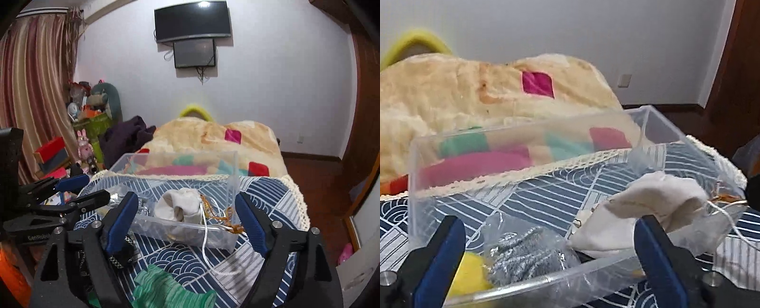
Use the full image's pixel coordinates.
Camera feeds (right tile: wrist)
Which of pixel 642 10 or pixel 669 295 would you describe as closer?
pixel 669 295

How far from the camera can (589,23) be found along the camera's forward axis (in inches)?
61.94

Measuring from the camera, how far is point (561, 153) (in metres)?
0.32

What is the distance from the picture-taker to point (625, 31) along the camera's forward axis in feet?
5.58

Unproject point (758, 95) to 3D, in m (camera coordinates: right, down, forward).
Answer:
(1.385, -0.414, 1.789)

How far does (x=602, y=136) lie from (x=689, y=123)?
82.10 inches

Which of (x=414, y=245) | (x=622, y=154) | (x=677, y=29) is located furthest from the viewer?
(x=677, y=29)

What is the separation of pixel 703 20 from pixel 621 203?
220.9 cm

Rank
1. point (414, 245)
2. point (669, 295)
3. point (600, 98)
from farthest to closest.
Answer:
point (600, 98) > point (414, 245) > point (669, 295)

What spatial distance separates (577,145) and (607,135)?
0.04 m

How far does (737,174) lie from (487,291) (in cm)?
35.6

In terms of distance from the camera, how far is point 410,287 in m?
0.07

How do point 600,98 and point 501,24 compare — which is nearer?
point 600,98

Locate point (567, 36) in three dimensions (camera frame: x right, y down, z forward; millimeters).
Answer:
(-6, -668, 1577)

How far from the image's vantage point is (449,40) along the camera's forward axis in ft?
4.29

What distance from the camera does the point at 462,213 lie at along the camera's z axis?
26.9 centimetres

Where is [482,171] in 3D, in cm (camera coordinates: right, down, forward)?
(-8.9, 1.8, 29.1)

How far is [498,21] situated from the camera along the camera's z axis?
1362 millimetres

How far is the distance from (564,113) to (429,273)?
615mm

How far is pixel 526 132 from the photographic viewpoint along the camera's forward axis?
0.28 m

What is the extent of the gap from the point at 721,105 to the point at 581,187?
2.25 meters

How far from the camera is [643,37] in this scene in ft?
5.84

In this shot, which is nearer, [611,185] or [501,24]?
[611,185]
